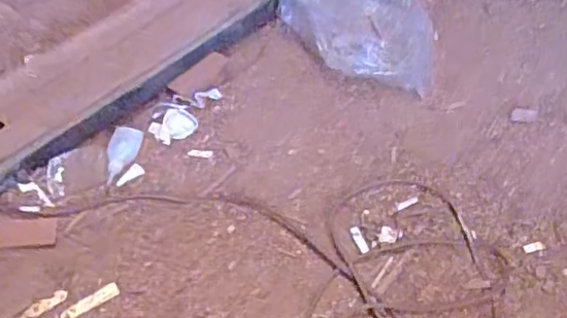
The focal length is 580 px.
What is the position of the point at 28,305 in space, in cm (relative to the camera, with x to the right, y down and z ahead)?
(-26.4, 15.4, 63.0)

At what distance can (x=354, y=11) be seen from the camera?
2.695ft

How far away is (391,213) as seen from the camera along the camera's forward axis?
2.199ft

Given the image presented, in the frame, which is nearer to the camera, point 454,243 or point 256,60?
point 454,243

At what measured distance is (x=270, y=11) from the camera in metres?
0.831

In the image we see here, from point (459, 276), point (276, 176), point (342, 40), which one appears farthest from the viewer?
point (342, 40)

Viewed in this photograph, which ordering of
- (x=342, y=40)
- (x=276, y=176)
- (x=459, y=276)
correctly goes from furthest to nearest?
(x=342, y=40)
(x=276, y=176)
(x=459, y=276)

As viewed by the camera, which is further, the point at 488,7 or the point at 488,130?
the point at 488,7

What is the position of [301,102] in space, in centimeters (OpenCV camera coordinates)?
(2.6, -7.6, 78.7)

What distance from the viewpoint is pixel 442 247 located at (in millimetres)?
640

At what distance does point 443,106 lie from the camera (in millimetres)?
775

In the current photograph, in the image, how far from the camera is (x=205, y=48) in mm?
800

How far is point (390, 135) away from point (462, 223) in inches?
6.02

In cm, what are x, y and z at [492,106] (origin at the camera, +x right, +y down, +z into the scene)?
(28.2, -7.1, 76.2)

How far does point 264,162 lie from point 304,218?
94 mm

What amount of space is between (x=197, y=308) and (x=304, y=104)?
309 mm

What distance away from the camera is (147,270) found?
0.649 metres

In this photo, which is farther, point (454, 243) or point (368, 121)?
point (368, 121)

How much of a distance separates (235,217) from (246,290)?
93 millimetres

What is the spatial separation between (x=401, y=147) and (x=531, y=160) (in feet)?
0.548

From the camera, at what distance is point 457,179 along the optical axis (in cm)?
69.6

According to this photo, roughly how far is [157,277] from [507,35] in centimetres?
59.8

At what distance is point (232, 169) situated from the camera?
0.725 metres
